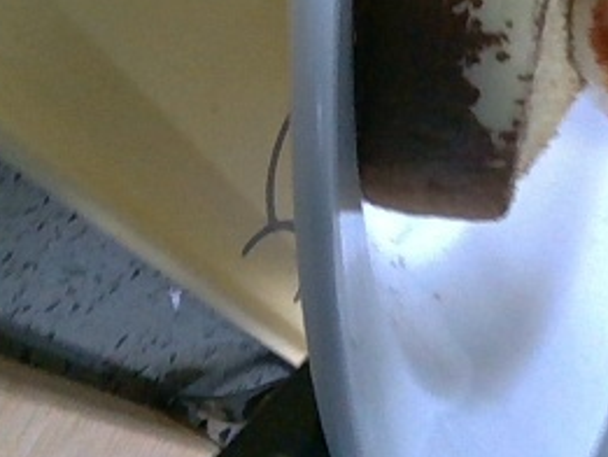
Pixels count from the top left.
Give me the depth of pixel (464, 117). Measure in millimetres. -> 79 mm
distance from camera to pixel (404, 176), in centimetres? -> 8.3 cm
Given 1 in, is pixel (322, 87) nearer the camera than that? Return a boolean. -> False
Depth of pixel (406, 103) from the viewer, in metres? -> 0.079 m
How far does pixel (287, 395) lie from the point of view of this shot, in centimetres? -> 9.2 cm
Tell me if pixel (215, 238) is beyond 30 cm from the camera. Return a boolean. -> False
